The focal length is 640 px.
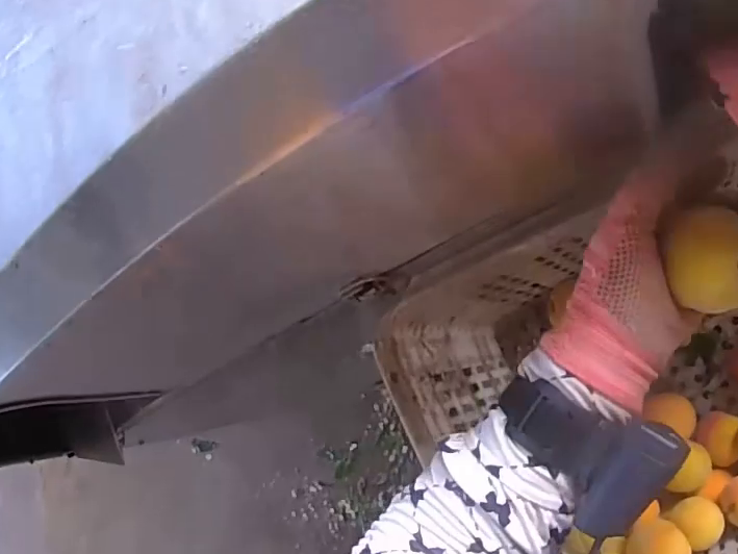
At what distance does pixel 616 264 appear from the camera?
30.8 cm

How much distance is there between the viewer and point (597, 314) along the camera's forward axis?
0.311m

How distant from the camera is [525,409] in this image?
1.069 feet

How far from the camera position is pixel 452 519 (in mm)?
323

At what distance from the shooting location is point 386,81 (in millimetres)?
223

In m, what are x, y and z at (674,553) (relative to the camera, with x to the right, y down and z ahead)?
(0.262, 0.267, 0.511)

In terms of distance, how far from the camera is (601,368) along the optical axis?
315mm

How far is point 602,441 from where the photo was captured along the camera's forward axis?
310 millimetres

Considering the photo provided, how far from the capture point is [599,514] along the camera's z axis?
304 mm

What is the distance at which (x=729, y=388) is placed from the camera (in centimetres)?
60.4
